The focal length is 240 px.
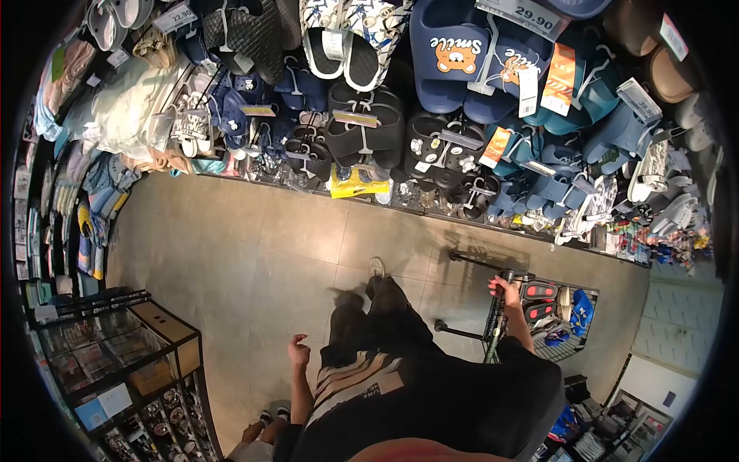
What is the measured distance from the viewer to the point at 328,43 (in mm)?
325

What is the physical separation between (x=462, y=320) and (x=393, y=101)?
1501mm

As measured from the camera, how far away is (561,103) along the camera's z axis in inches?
11.31

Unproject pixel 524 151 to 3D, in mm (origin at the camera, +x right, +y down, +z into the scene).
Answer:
(490, -234, 614)

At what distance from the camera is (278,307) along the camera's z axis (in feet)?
4.992

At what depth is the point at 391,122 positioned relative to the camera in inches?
22.46

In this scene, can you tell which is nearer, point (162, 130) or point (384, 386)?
point (384, 386)

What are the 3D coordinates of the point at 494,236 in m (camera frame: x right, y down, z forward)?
(0.877, 0.084, 1.522)

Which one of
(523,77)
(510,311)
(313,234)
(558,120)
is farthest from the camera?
(313,234)

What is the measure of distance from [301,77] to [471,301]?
65.31 inches

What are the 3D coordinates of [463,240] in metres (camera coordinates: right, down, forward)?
(0.644, 0.110, 1.564)

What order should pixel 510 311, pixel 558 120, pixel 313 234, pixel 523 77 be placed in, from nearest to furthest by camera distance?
pixel 523 77 → pixel 558 120 → pixel 510 311 → pixel 313 234

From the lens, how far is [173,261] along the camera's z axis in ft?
5.470

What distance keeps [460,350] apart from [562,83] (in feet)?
5.907

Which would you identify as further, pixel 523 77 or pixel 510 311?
pixel 510 311

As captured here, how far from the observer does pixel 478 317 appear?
149.1 cm

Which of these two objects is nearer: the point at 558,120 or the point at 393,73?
the point at 558,120

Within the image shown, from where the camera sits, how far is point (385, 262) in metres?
1.580

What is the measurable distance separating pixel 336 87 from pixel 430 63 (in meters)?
0.380

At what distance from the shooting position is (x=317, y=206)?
1.574 meters

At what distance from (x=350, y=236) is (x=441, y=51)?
53.76 inches

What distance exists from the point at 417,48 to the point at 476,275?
1.543 m

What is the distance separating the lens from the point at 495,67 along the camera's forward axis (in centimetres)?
24.3
